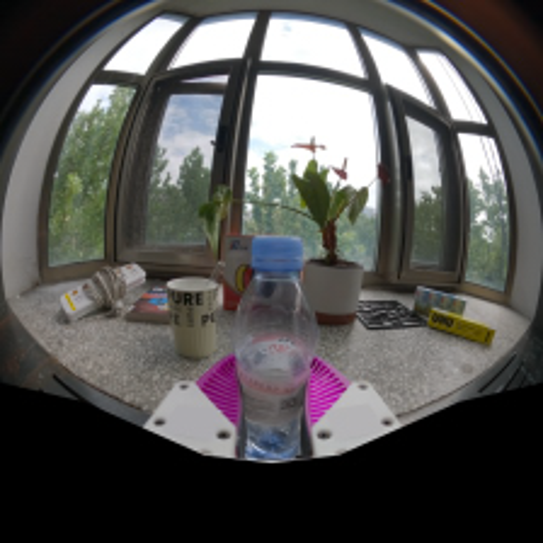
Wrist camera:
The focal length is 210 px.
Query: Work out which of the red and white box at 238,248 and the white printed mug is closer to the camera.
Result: The white printed mug.
